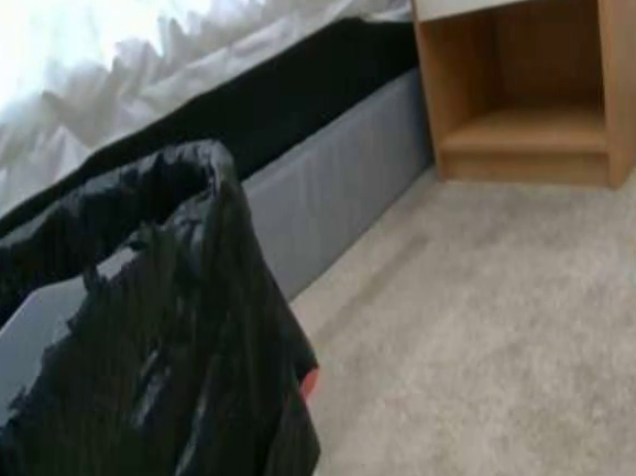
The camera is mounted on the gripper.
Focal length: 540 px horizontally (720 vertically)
measured depth of the surface at (267, 107):
99.9 cm.
the surface at (163, 8) distance from viewpoint:
79.7 cm.
the surface at (134, 125)-to-surface at (517, 216) depth gap:
17.7 cm.
depth to the surface at (446, 190):
116.8 cm.
line length the surface at (166, 95) to the surface at (517, 216):
63.0 cm.
the surface at (131, 350) distance from lens:
10.5 cm.
camera-to-surface at (166, 95) distance:
82.4 cm.
